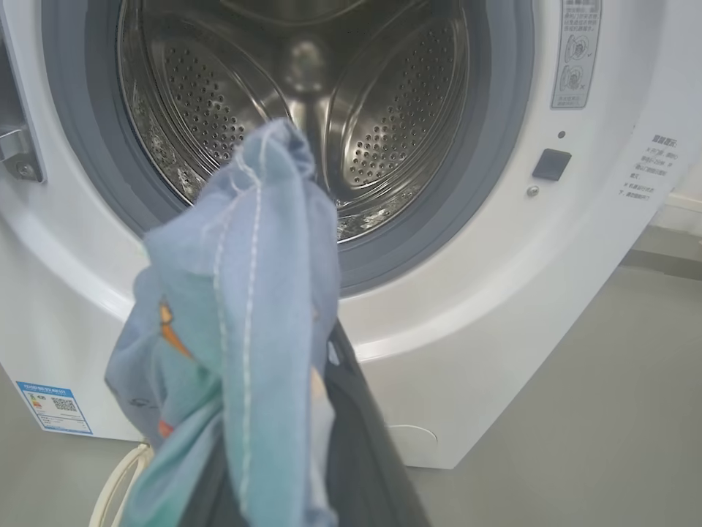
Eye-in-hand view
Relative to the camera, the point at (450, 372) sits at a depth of 39.4 cm.
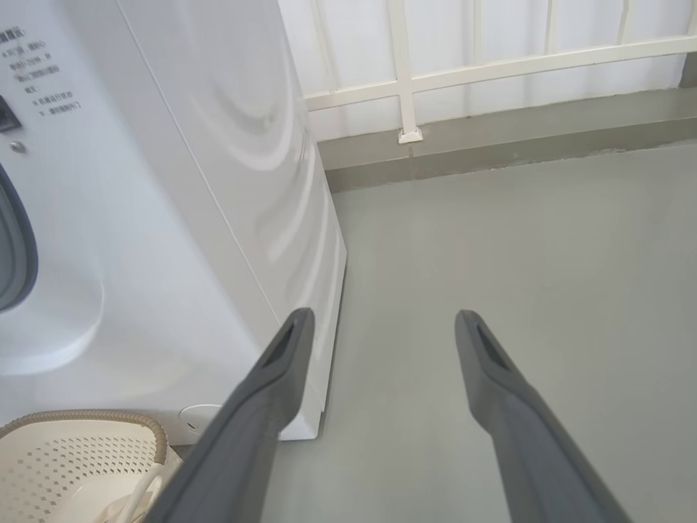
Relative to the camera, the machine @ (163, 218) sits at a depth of 25.7 cm.
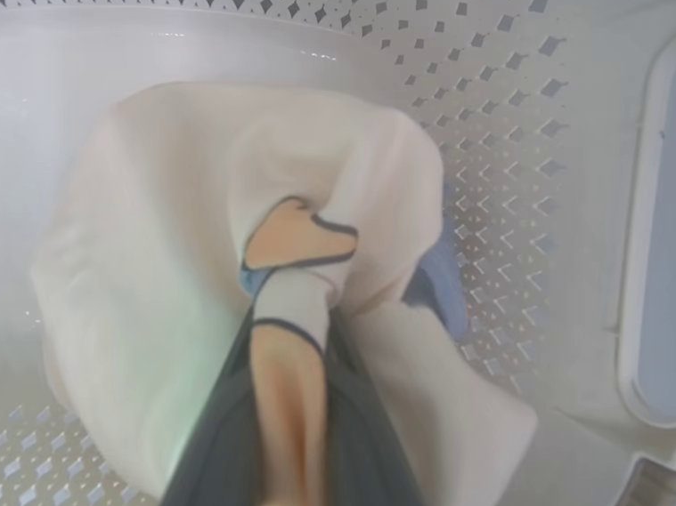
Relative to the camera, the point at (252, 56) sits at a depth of 18.6 cm.
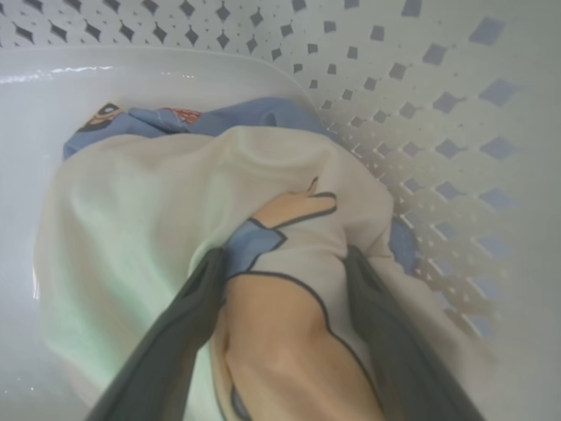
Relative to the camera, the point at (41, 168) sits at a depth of 14.4 cm.
